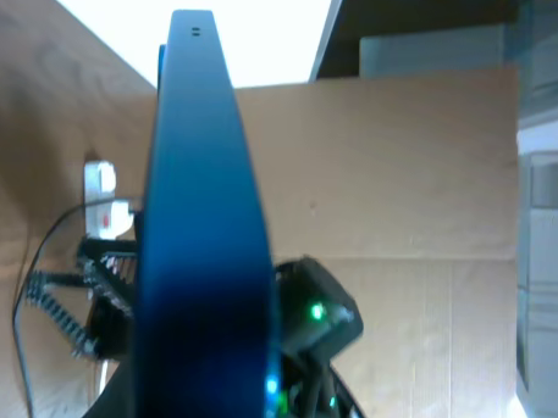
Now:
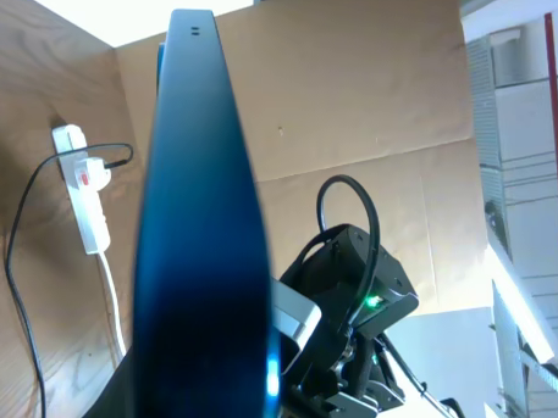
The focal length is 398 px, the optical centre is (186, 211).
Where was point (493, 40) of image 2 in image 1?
[534, 160]
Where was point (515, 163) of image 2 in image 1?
[544, 288]
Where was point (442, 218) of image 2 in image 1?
[468, 337]
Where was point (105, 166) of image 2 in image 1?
[129, 211]
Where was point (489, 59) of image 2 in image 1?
[528, 178]
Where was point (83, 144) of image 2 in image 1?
[112, 184]
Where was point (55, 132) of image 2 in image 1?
[88, 166]
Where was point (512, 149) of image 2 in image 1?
[541, 272]
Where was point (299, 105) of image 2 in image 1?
[336, 188]
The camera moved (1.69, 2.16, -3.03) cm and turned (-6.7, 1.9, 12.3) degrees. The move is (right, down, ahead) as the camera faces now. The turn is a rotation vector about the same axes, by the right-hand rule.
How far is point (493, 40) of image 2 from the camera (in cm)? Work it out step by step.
In image 1: (534, 160)
Lens distortion: small
Corrected for the turn = (534, 160) rotated by (6.7, -1.9, -12.3) degrees = (499, 41)
Disparity in x = 499 - 493 = 6 px, too small to triangulate
Estimated depth: about 260.9 cm
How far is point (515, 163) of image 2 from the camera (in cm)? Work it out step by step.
In image 1: (544, 288)
Lens distortion: small
Corrected for the turn = (544, 288) rotated by (6.7, -1.9, -12.3) degrees = (522, 166)
Disparity in x = 522 - 515 = 7 px, too small to triangulate
Estimated depth: about 268.5 cm
